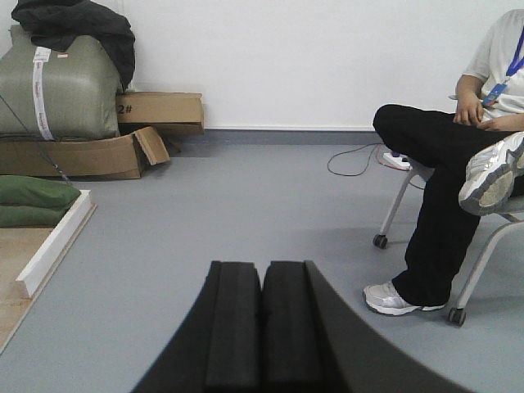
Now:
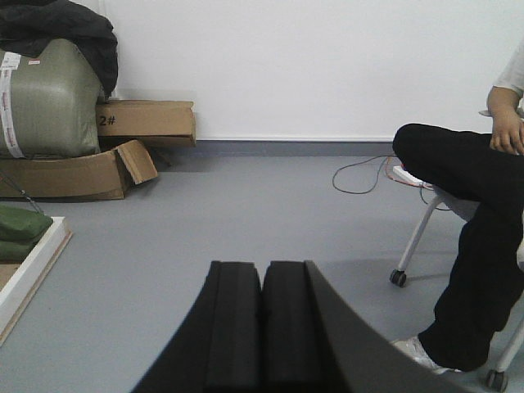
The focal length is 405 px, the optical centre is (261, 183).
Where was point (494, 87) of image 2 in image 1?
[462, 75]
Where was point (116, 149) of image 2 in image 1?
[134, 133]
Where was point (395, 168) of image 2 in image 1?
[385, 154]
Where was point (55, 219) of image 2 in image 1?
[82, 191]
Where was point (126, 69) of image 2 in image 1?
[141, 63]
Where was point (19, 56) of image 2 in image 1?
[49, 51]
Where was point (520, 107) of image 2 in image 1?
[483, 91]
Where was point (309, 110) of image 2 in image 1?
[307, 102]
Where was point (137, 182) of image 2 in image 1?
[152, 163]
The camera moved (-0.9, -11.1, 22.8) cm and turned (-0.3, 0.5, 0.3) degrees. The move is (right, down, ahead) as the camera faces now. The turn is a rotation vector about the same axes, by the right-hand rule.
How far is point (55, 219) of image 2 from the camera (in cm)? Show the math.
Match in image 1: (82, 191)
Lens distortion: small
Without the rotation = (82, 191) rotated by (0.3, -0.5, -0.3) degrees = (78, 190)
Disparity in y = 190 − 219 = -29 px
Pixels from centre = 190 − 183 = 7 px
Depth = (focal length × move down − pixels from centre × move ahead) / disparity = (405 × (-11.1) − 7 × 22.8) / (-29) = (-4495.5 − 159.6) / (-29) = -4655.1 / (-29) = 160.5 cm
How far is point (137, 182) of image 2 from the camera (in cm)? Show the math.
Match in image 1: (152, 163)
Lens distortion: small
Without the rotation = (152, 163) rotated by (0.3, -0.5, -0.3) degrees = (148, 161)
Disparity in y = 161 − 182 = -21 px
Pixels from centre = 161 − 183 = -22 px
Depth = (focal length × move down − pixels from centre × move ahead) / disparity = (405 × (-11.1) − (-22) × 22.8) / (-21) = (-4495.5 − (-501.6)) / (-21) = -3993.9 / (-21) = 190.2 cm
